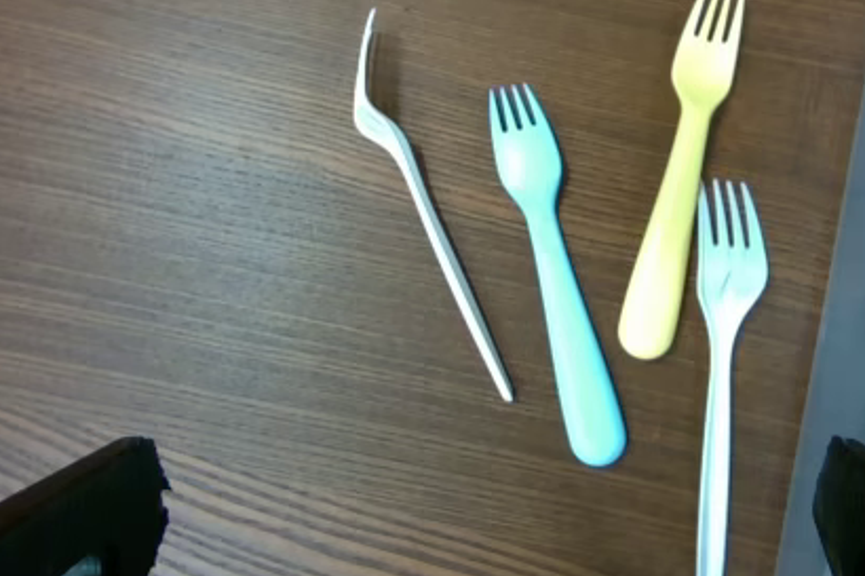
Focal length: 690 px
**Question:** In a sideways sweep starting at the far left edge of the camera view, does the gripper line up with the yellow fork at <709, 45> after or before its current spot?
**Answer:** after

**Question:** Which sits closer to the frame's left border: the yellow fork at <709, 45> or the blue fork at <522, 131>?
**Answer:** the blue fork

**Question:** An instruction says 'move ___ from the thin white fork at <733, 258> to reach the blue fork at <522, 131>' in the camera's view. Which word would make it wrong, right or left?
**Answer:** right

